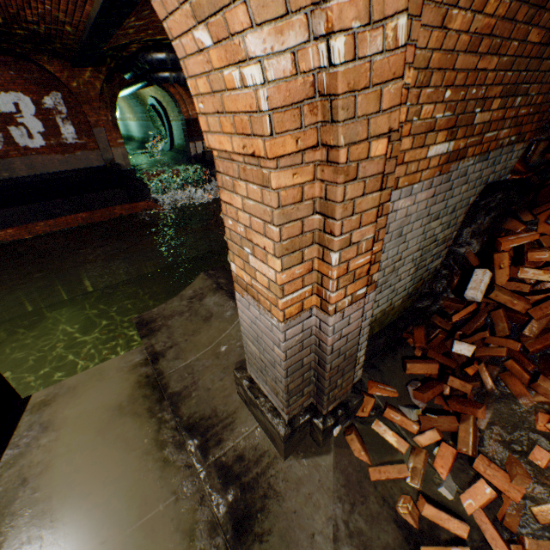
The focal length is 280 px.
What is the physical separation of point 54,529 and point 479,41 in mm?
4868

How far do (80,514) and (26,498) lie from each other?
1.91 feet

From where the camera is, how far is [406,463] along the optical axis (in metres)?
2.38

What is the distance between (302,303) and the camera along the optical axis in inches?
72.2

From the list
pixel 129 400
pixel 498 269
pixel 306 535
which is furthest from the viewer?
pixel 129 400

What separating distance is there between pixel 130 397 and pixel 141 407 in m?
0.26

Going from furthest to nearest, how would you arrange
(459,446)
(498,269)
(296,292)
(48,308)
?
(48,308), (498,269), (459,446), (296,292)

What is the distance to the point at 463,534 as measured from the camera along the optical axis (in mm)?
1979

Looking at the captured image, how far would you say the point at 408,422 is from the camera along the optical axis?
256 cm

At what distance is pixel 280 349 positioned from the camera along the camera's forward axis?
194cm

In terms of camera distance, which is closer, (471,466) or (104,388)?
(471,466)

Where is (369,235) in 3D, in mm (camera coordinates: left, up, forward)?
(-578, 240, 1690)

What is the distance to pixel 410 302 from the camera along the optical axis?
326 cm

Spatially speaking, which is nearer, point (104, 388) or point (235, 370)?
point (235, 370)

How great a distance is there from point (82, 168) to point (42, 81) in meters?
3.28

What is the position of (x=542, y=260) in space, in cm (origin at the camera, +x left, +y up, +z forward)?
(-242, 13, 249)

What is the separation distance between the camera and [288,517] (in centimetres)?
213

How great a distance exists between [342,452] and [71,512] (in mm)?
2385

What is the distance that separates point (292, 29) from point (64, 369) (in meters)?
12.9

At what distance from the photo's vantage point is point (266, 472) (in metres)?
2.40

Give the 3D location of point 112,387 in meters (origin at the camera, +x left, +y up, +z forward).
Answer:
(2.12, -1.46, 3.57)

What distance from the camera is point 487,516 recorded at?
2.11m

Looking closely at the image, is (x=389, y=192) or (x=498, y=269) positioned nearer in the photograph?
(x=389, y=192)
